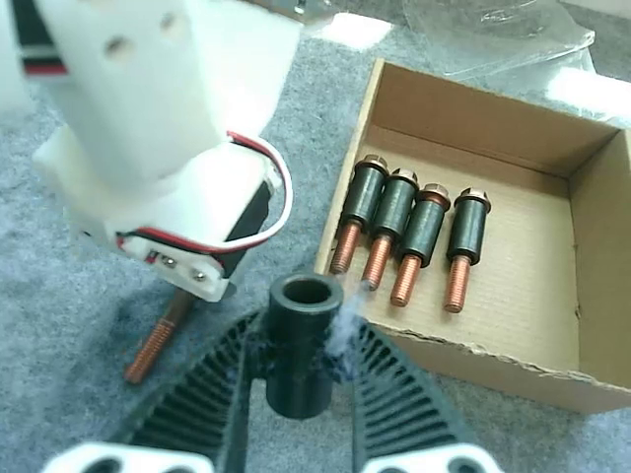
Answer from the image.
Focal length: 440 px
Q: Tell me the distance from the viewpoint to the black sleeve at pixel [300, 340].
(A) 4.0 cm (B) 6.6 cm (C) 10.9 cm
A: C
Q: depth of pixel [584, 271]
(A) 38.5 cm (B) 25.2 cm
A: B
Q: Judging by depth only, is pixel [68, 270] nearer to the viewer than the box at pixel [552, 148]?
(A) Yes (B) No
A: A
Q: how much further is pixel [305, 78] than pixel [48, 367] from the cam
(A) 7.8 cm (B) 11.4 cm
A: B
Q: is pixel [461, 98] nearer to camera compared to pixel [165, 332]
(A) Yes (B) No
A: B
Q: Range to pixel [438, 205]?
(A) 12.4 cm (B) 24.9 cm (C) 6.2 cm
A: B
